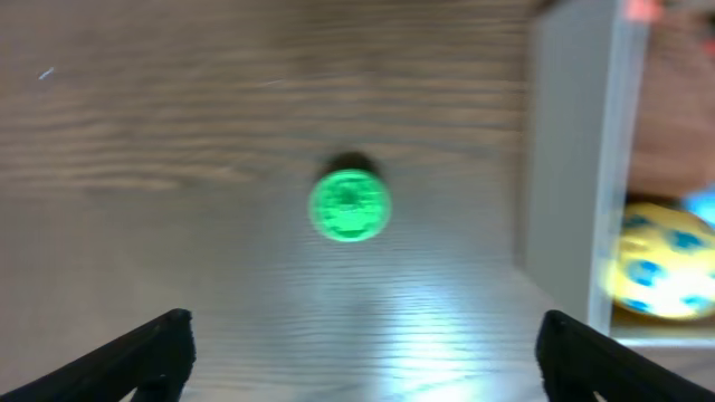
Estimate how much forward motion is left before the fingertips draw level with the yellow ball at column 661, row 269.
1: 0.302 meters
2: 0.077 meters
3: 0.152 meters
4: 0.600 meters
2: 0.077 meters
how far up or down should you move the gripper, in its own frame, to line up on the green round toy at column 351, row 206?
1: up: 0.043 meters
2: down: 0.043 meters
2: down: 0.043 meters
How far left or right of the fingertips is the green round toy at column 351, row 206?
left: 0.006 meters
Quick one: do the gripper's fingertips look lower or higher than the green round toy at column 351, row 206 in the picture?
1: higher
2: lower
2: lower
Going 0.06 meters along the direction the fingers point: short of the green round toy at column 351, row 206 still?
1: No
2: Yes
2: Yes
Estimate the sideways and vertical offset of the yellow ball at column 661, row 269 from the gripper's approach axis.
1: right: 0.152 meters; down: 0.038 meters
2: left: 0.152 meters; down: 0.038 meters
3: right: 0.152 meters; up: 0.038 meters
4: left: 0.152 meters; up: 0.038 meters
1: right: 0.152 meters; down: 0.038 meters
